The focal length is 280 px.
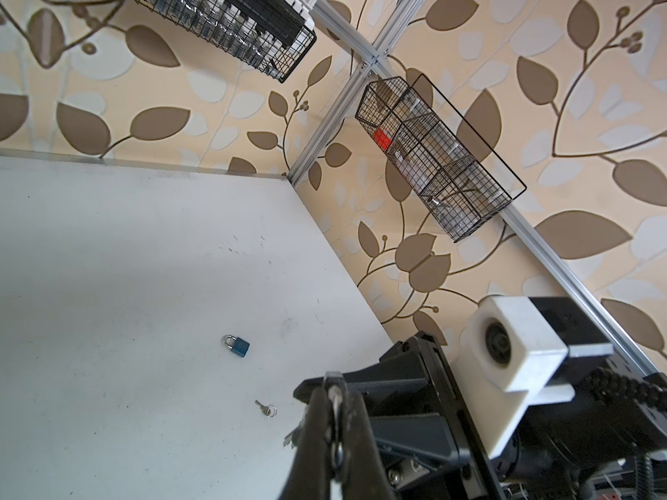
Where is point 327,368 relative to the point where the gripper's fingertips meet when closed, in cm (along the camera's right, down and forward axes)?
(-1.3, 17.7, 48.0)

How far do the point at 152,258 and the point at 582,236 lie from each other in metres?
0.817

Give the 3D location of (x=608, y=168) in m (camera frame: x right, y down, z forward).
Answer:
(0.524, -0.145, 0.518)

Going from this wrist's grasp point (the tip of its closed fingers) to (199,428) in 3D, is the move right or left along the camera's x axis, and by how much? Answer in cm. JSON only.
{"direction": "left", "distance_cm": 18.4}

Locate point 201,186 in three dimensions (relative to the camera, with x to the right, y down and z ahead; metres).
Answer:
(-0.307, -0.139, 0.658)

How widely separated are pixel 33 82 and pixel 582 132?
3.073 ft

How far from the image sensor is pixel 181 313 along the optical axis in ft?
1.508

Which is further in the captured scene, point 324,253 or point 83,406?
point 324,253

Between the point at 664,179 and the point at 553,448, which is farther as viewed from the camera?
the point at 664,179

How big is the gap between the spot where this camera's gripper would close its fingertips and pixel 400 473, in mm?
104

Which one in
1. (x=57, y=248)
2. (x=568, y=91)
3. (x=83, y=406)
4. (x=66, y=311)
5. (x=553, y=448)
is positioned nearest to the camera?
(x=553, y=448)

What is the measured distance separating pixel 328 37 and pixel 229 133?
31.3cm

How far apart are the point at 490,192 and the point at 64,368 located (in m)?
0.766

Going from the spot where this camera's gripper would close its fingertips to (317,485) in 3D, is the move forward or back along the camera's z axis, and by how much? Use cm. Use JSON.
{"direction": "back", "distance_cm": 3.5}

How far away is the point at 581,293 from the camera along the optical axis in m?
0.544

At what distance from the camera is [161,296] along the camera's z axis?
45.8 cm

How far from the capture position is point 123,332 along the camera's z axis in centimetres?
39.6

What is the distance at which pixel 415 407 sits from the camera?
17.6 centimetres

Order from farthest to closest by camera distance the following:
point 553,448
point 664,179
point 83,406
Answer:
point 664,179 > point 83,406 > point 553,448

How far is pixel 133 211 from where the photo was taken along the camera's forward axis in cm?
51.4

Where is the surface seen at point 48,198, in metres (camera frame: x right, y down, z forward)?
(-0.440, -0.075, 0.440)

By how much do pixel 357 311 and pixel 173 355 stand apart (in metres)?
0.442

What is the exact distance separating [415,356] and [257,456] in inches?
13.86

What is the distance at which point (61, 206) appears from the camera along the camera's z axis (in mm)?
445

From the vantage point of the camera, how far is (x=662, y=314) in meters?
0.498

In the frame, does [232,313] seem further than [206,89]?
No

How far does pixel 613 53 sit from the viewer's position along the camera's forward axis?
0.498 m
